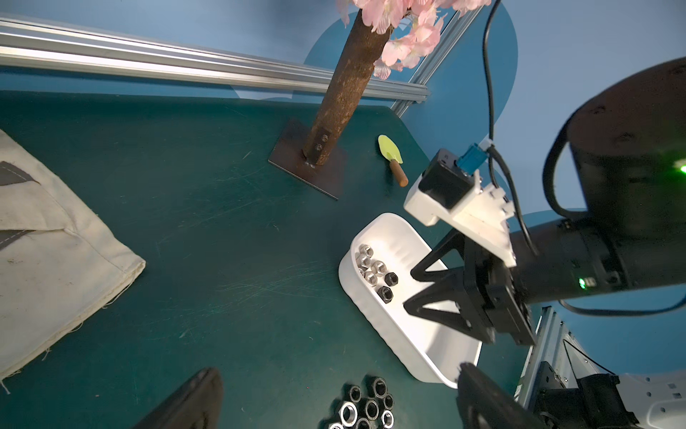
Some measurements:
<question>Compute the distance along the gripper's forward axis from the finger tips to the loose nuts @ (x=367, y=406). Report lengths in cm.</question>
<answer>About 10.8 centimetres, forward only.</answer>
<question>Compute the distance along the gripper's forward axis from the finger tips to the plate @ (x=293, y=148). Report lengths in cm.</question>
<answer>About 38.5 centimetres, forward only.</answer>
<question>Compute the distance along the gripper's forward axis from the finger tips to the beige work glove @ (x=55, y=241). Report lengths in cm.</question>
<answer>About 13.6 centimetres, forward only.</answer>
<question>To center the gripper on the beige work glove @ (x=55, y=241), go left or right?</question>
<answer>I'd say left.</answer>
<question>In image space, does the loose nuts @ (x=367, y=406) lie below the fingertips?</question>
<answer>Yes.</answer>
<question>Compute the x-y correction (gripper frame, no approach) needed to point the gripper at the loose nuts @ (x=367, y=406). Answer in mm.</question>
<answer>Shift 35 millimetres right and 224 millimetres down.</answer>
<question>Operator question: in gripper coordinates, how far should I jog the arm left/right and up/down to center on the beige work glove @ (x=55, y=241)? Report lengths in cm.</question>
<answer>Shift 26.7 centimetres left and 2.2 centimetres down.</answer>
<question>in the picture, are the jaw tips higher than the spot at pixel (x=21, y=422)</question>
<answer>Yes.</answer>
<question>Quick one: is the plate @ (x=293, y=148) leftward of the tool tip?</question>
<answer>Yes</answer>
